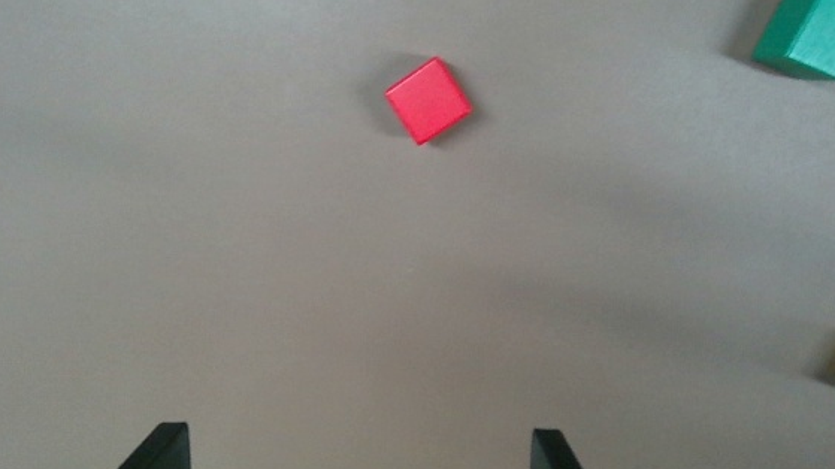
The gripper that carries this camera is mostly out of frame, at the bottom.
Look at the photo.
the green cube at [816, 35] left/right of gripper: right
remaining gripper advance to the red block at [427, 99]: 28.9 cm
horizontal and vertical TCP correction for the red block at [427, 99]: 3.3 cm to the right; 14.7 cm up
the green cube at [816, 35] approach depth from fingertips: 26.4 cm
vertical aim offset for the green cube at [816, 35], gripper frame: 18.9 cm up
